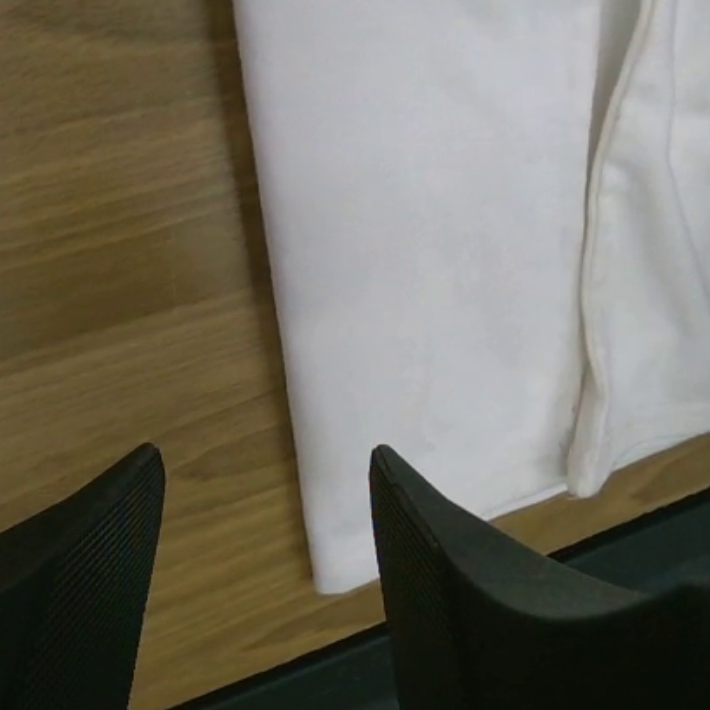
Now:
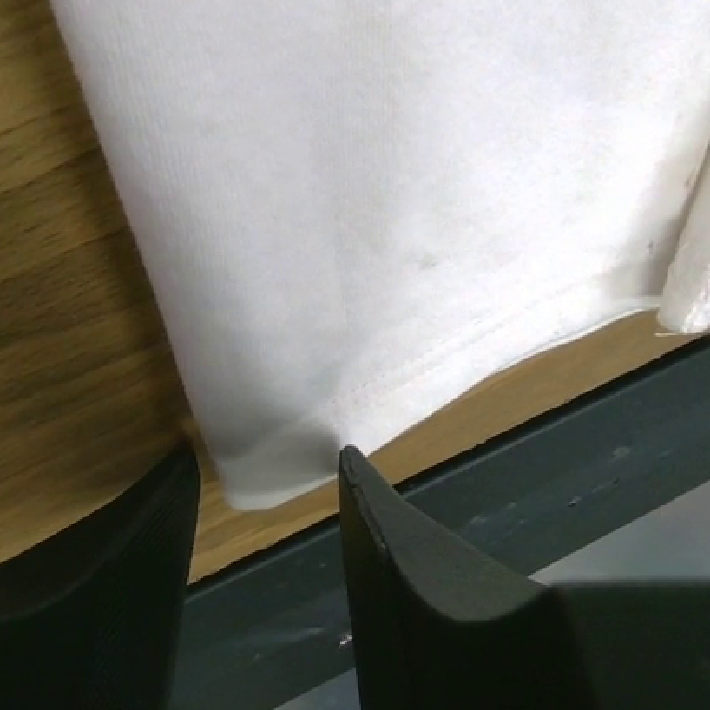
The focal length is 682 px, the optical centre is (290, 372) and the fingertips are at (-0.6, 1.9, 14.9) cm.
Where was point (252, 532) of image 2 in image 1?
[314, 631]
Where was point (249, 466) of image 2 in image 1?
[333, 556]
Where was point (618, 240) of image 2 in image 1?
[540, 441]
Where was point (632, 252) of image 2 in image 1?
[550, 448]
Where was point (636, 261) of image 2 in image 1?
[554, 454]
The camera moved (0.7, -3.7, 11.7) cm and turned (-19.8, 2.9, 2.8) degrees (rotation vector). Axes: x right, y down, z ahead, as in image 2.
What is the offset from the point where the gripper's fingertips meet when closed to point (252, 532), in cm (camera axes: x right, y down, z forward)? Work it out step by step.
In image 1: (314, 631)
Lens distortion: small
Without the rotation = (314, 631) rotated by (19.8, -2.9, -2.8) degrees = (285, 383)
Shift in y = 383 − 532 = -149 px
Pixels from centre = 383 − 372 = 11 px
Depth = (focal length × move down − pixels from centre × move ahead) / shift = (682 × (-3.7) − 11 × 11.7) / (-149) = (-2523.4 − 128.7) / (-149) = -2652.1 / (-149) = 17.8 cm
Right of the camera = (x − centre x) × depth / focal length = (252 − 290) × 17.8 / 682 = -1.0 cm
Down from the camera = (y − centre y) × depth / focal length = (532 − 372) × 17.8 / 682 = 4.2 cm
From the fingertips = (right, down, depth) − fingertips = (-1.0, 4.2, 17.8) − (-0.6, 1.9, 14.9) = (-0.4, 2.3, 2.9) cm
Between the fingers? no
